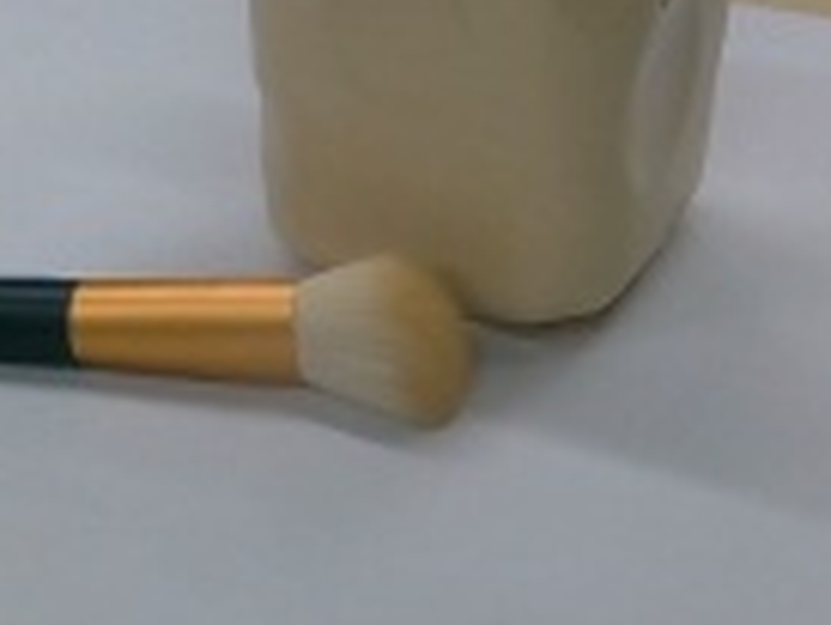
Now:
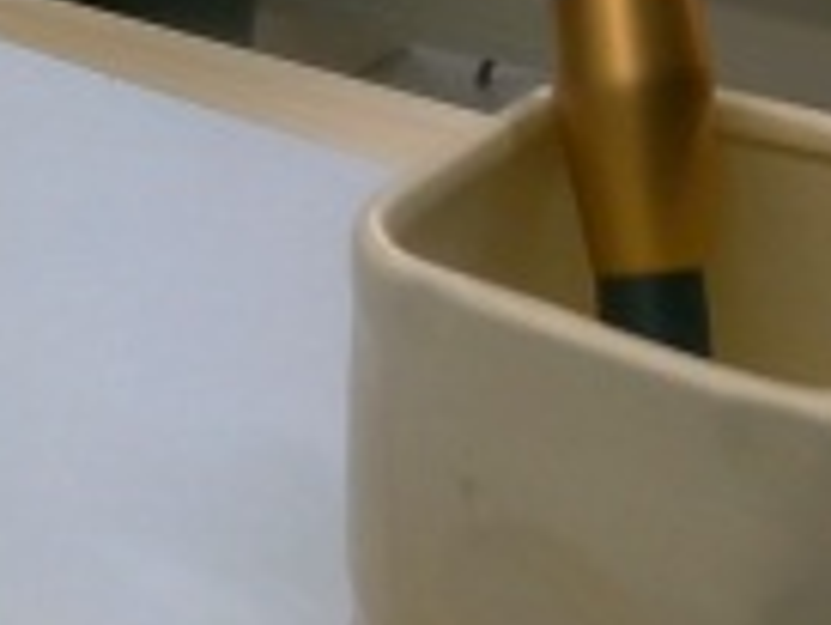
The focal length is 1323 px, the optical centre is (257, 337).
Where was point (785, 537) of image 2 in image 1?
out of view
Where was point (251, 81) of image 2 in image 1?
out of view
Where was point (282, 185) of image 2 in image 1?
out of view
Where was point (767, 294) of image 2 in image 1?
out of view
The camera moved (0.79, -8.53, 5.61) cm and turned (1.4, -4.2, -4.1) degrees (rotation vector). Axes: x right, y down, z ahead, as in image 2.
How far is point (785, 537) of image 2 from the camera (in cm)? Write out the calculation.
In image 1: out of view, so can't triangulate
Depth ≈ 15.4 cm
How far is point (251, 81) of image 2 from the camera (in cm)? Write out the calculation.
In image 1: out of view, so can't triangulate
Depth ≈ 57.1 cm
